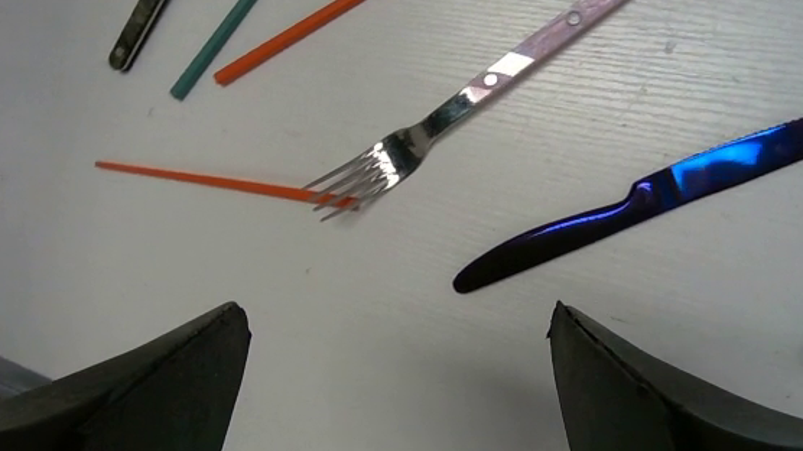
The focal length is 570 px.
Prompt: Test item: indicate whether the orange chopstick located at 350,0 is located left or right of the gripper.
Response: The answer is left.

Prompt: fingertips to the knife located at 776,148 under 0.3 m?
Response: yep

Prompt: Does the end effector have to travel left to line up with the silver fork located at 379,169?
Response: yep

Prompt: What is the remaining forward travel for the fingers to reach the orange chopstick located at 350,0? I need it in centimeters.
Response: Roughly 21 cm.

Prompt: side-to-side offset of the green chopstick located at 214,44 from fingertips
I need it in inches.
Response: It's 5 in left.

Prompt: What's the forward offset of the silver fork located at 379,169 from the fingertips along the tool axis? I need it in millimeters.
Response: I'd say 145 mm.

